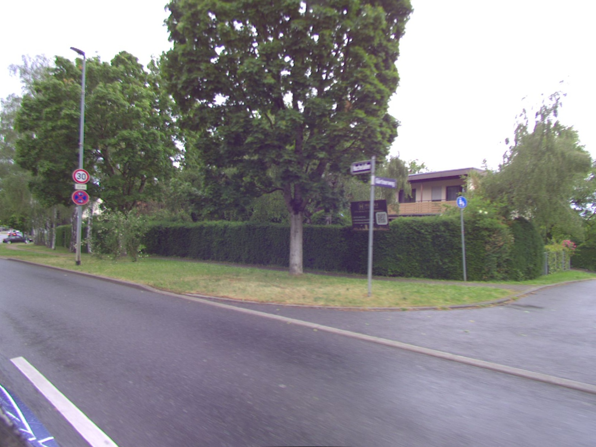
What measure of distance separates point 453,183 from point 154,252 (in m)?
22.4

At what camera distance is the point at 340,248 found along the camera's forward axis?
52.4 feet

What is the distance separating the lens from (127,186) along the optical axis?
20.8 metres

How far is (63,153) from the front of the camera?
2011 centimetres

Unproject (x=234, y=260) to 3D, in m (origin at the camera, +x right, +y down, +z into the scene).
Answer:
(-3.54, 2.00, 21.04)

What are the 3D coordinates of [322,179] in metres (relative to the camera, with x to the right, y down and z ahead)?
(0.67, -1.15, 10.02)

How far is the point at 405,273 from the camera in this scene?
1440 cm

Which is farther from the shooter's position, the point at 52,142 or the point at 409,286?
the point at 52,142

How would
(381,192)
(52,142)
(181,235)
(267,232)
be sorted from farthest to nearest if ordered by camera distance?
(181,235) → (52,142) → (267,232) → (381,192)

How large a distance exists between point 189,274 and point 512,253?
12906mm

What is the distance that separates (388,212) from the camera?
14469 millimetres

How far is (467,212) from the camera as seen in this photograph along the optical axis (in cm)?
1571

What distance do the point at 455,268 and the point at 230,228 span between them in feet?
40.9

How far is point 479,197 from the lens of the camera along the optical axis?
1678 centimetres

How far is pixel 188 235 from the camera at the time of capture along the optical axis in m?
24.9

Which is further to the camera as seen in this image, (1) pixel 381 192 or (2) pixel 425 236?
(1) pixel 381 192

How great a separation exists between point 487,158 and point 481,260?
22.0 feet

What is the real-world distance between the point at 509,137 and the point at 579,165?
10.8 ft

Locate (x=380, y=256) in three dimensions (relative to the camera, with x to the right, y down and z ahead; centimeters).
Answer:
(325, 126, 1462)

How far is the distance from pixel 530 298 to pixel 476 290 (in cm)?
118

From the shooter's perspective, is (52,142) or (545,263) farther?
(52,142)

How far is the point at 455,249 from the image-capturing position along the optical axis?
14412mm

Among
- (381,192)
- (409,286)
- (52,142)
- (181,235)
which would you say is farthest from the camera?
(181,235)
